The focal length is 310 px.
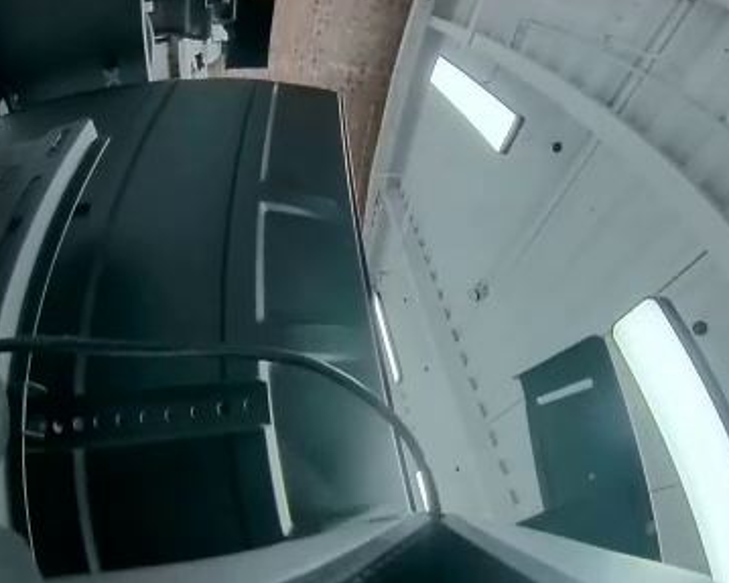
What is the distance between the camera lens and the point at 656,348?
0.536 m

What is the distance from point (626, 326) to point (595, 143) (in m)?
0.981

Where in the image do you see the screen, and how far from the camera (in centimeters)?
(173, 240), 25.7 centimeters

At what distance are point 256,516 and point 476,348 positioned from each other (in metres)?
2.173

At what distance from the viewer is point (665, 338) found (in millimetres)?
518

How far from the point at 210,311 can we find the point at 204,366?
1.70 inches

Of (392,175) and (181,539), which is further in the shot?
(392,175)

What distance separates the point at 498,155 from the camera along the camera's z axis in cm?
185.5

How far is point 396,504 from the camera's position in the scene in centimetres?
20.3

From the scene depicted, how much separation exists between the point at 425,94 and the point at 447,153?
95.2cm

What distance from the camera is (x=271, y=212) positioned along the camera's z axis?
303 millimetres

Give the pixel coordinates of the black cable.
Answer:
(317, 364)

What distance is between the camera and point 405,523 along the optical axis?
0.273 feet

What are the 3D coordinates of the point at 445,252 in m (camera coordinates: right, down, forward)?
(0.681, -0.346, 2.602)

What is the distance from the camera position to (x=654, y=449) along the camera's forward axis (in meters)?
0.730

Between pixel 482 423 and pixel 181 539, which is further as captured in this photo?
pixel 482 423

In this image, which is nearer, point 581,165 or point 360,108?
point 581,165

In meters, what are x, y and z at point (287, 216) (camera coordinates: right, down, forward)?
(-0.075, -0.073, 0.309)

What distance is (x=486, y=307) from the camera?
1.994 m
